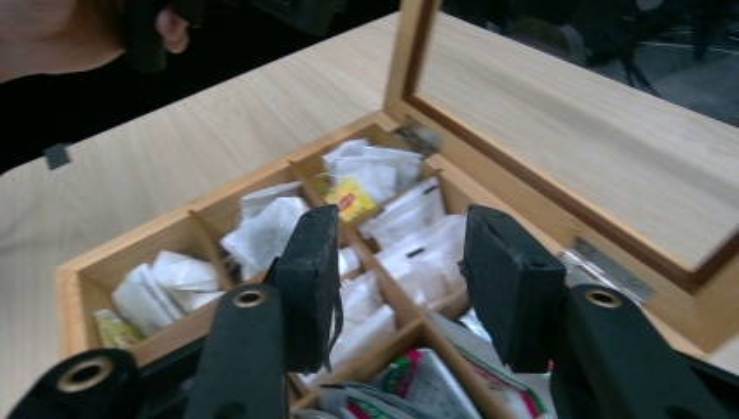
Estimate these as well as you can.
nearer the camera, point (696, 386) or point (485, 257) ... point (696, 386)
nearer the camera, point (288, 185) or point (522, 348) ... point (522, 348)
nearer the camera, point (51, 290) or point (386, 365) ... point (386, 365)
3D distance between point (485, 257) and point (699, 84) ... 1828 mm
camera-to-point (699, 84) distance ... 1385 mm
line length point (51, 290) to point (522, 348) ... 361 mm
